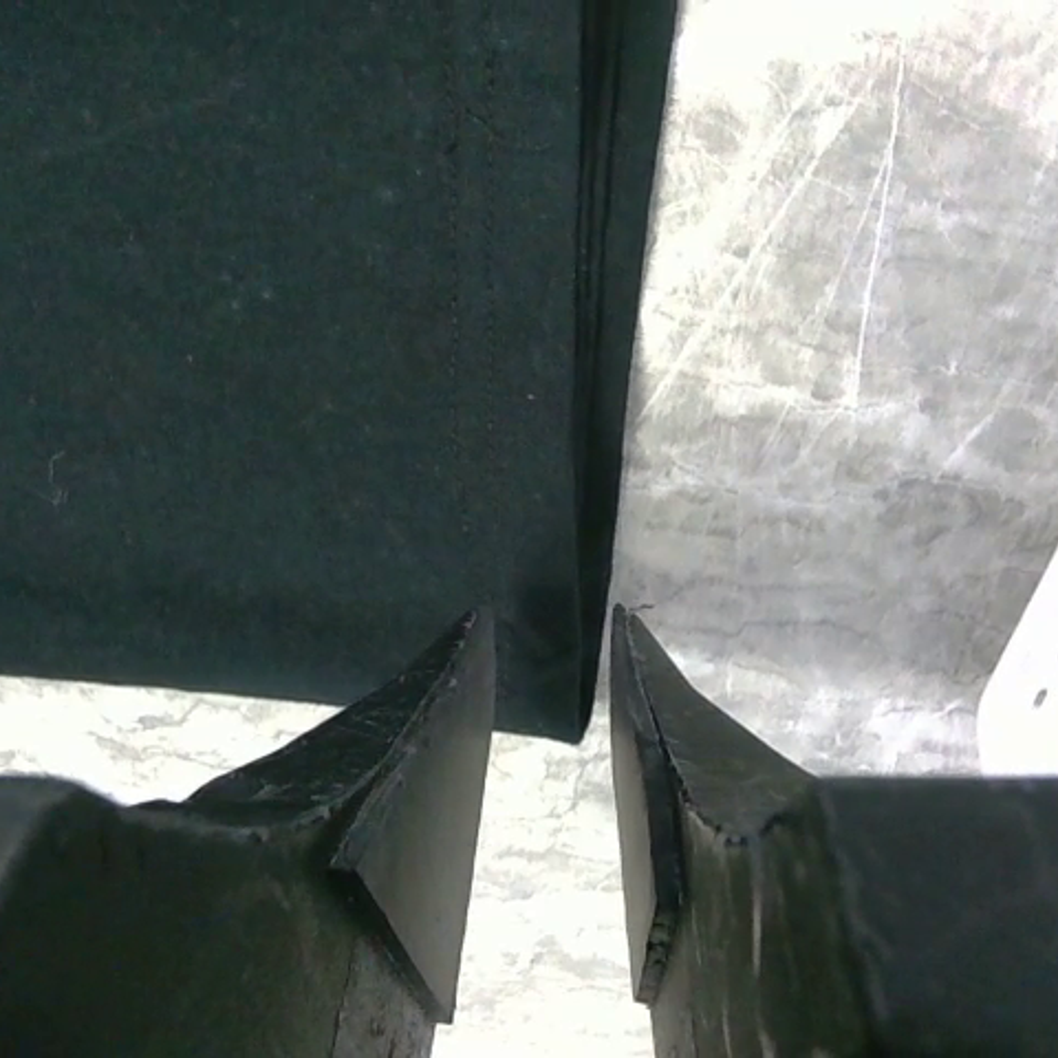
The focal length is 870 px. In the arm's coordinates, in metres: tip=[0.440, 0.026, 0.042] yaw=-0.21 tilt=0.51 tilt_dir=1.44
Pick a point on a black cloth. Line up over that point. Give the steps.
Black cloth: pixel (250, 296)
Where the gripper would land: (560, 571)
Offset right in the picture ≈ -0.054 m
Offset up in the picture ≈ 0.054 m
Picture right, in the arm's axes = (cos(yaw), sin(yaw)) = (cos(-0.21), sin(-0.21)) = (0.978, -0.208)
Picture up, in the arm's axes = (-sin(yaw), cos(yaw)) = (0.208, 0.978)
Move = offset right × picture right + offset up × picture up = -0.054 × (0.978, -0.208) + 0.054 × (0.208, 0.978) = (-0.042, 0.064) m
Target = tip + move = (0.440, 0.026) + (-0.042, 0.064) = (0.398, 0.090) m
Distance to move = √((-0.042)² + 0.064²) = 0.077 m
Lined up before the move (within 0.02 m)? 0.077 ≥ 0.02, so no
